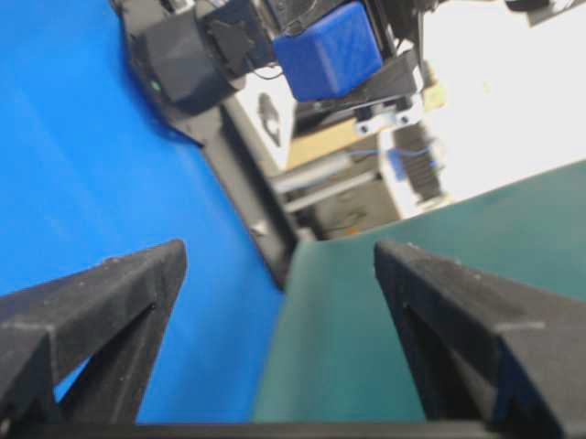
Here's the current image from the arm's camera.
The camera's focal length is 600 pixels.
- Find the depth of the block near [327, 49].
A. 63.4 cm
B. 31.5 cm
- B. 31.5 cm
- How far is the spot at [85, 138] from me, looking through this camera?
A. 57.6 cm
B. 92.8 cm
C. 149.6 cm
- A. 57.6 cm
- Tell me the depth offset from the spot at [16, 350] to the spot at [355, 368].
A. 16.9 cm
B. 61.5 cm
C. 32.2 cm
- B. 61.5 cm
